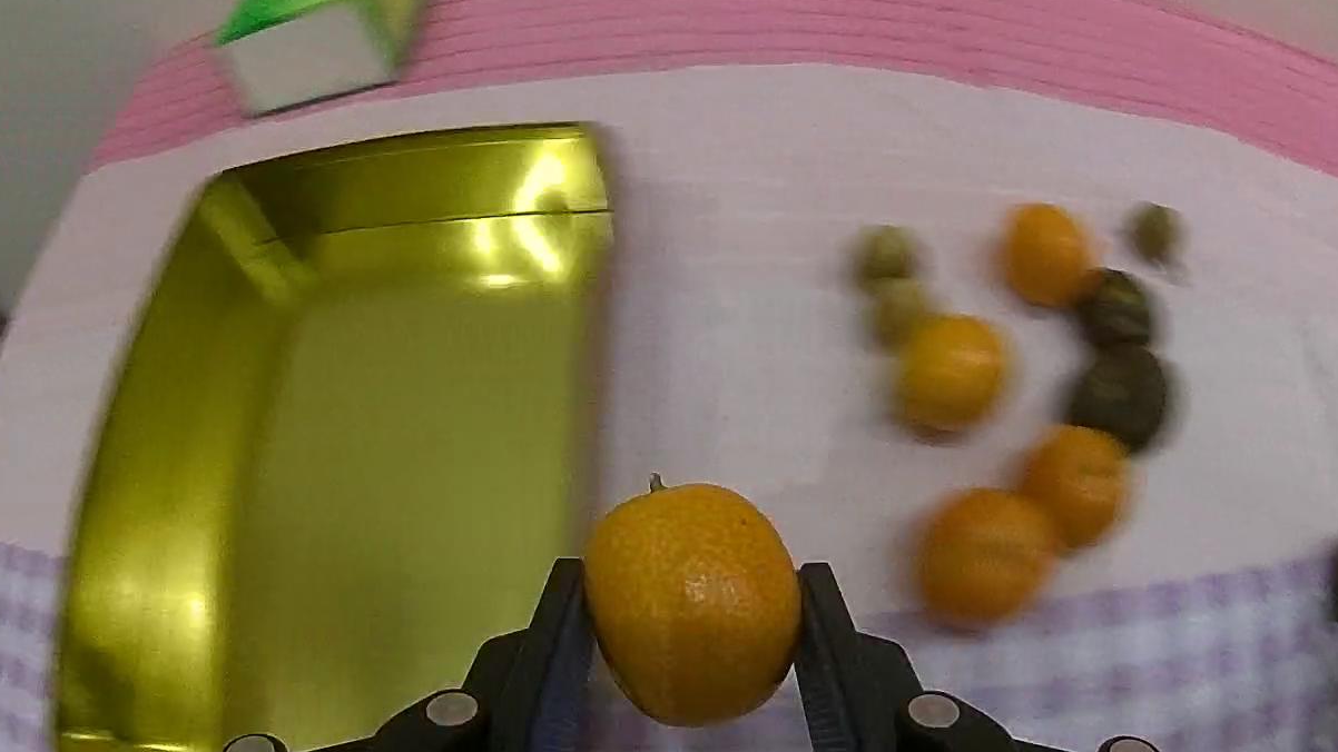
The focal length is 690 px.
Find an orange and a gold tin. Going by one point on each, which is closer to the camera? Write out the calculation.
Orange: pixel (691, 602), depth: about 10.0 cm
Gold tin: pixel (330, 451), depth: about 22.2 cm
Comparison: 10.0 < 22.2
Closer to the camera: orange
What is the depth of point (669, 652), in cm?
10.0
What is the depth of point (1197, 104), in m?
0.31
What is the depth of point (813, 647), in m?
0.10
